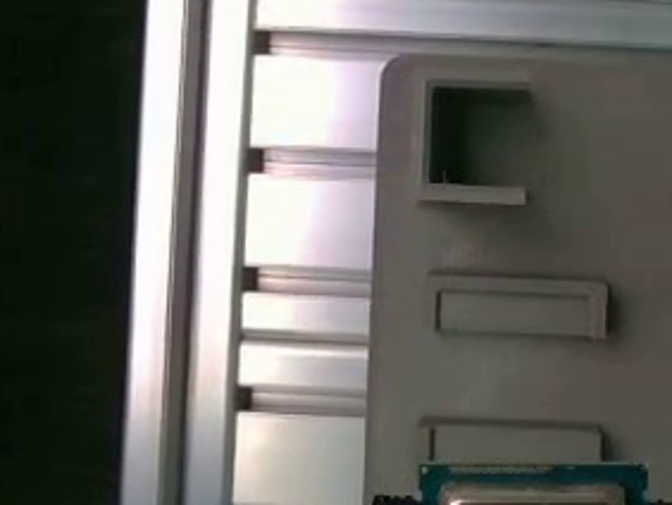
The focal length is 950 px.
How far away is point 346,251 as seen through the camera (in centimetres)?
32.0

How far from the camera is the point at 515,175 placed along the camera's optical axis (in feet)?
0.992

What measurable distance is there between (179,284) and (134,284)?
0.015 meters

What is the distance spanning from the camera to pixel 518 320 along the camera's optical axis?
0.973 ft

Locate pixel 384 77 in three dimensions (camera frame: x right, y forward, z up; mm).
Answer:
(16, 310, 58)

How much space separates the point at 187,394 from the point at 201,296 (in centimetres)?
3.4

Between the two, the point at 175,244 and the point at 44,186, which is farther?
the point at 44,186

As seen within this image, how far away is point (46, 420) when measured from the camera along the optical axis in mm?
1253

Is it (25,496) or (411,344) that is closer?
(411,344)

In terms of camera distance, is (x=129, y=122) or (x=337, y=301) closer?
(x=337, y=301)

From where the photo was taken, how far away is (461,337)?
308 millimetres

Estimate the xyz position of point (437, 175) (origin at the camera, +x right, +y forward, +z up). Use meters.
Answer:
(0.031, 0.283, 0.023)

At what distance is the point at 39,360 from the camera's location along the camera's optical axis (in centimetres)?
125.0

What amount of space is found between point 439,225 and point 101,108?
38.64 inches

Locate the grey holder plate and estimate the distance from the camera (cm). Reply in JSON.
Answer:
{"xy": [670, 368], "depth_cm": 29.9}

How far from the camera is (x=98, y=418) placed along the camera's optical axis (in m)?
1.242

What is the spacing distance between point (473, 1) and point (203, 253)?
0.124 metres

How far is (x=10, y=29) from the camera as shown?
1232 mm
